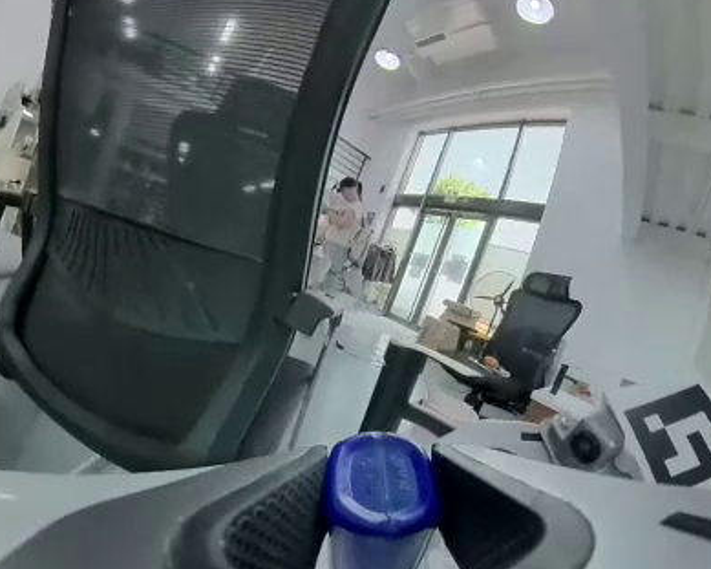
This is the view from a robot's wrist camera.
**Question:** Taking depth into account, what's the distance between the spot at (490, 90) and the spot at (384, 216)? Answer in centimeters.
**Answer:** 310.5 centimeters

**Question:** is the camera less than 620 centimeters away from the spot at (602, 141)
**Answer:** Yes

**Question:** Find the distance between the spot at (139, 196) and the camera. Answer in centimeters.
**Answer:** 24.0 centimeters

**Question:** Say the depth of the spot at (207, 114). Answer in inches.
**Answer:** 8.1 inches

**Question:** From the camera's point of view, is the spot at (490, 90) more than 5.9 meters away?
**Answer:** No

